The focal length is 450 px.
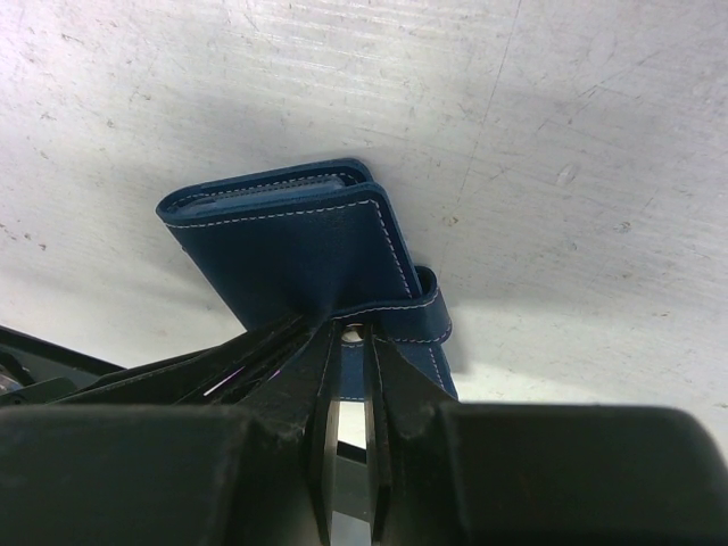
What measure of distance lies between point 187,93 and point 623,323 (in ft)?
0.47

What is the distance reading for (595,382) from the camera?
0.16 meters

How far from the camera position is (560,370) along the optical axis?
16.1 cm

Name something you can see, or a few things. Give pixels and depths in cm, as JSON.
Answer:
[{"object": "navy-blue stitched folding card holder", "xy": [284, 240], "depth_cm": 12.9}]

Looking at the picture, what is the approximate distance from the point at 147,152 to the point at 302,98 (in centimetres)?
6.0

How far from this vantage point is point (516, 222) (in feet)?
0.39

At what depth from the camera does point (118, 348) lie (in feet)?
0.88

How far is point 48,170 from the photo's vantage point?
15.9cm

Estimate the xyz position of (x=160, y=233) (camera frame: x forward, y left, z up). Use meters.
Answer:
(0.169, 0.076, 0.014)

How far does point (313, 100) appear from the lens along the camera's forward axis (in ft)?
0.36

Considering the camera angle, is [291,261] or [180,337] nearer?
[291,261]

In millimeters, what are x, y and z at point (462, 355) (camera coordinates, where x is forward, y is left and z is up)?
(171, -39, -32)

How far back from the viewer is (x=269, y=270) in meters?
0.14

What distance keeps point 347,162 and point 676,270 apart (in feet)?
0.30

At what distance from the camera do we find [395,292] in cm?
13.6

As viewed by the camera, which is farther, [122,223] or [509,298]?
[122,223]

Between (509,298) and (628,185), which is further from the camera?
(509,298)

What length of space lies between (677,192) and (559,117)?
0.03 meters
